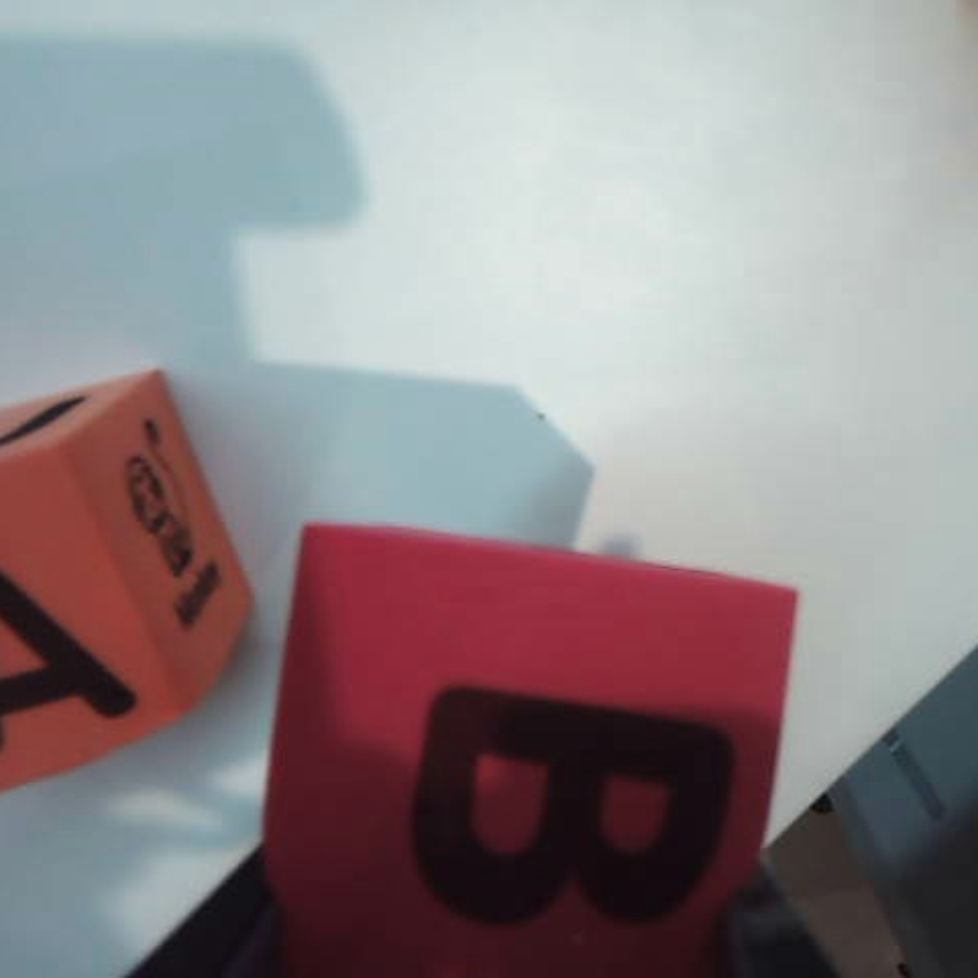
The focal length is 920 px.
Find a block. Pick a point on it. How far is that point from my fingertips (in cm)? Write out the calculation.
Where the fingertips would meet: pixel (507, 862), depth ≈ 9.5 cm
Block: pixel (524, 765), depth ≈ 9.4 cm
Ahead = object depth - fingertip depth = 9.4 - 9.5 = -0.1 cm
Right of the fingertips ≈ 0.2 cm
Down from the fingertips ≈ -1.0 cm
Straight-line distance = √(ahead² + right² + down²) = √((-0.1)² + 0.2² + (-1.0)²) = 1.0 cm
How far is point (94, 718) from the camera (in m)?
0.146
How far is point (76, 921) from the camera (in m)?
0.220
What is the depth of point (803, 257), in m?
0.190
